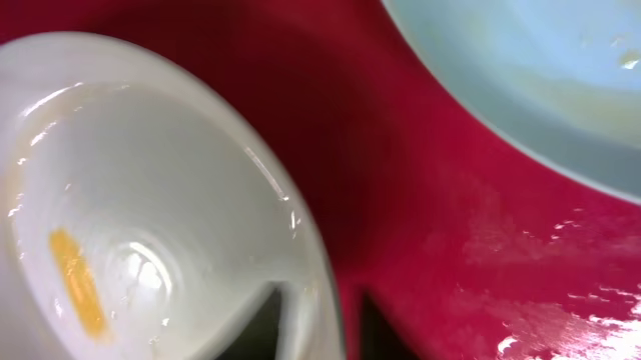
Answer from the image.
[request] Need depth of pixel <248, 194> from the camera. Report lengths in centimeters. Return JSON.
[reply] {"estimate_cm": 11.0}
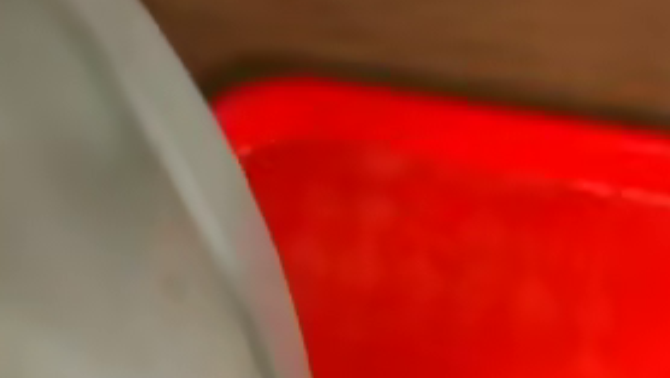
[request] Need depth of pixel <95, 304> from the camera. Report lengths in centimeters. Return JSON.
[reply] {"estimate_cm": 10.8}
